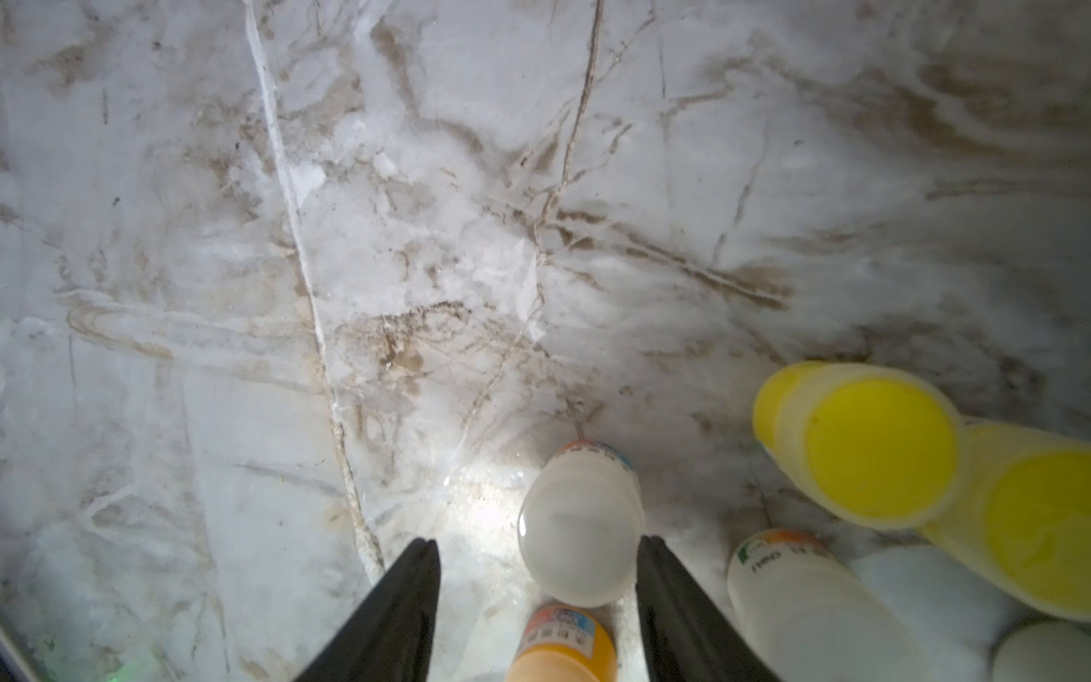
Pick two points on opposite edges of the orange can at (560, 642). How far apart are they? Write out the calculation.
Physical size: about 3.1 cm
Opposite edges: (520, 642), (613, 642)
Size in the image = 613 - 520 = 93 px
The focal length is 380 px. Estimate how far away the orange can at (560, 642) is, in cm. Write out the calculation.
Distance = focal length * physical size / size in the image = 380 * 3.1 / 93 = 12.7 cm
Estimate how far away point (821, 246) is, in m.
0.116
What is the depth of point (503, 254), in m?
0.141
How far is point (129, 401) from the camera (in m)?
0.187
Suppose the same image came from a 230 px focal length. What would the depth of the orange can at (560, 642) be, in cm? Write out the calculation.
Distance = focal length * physical size / size in the image = 230 * 3.1 / 93 = 7.7 cm
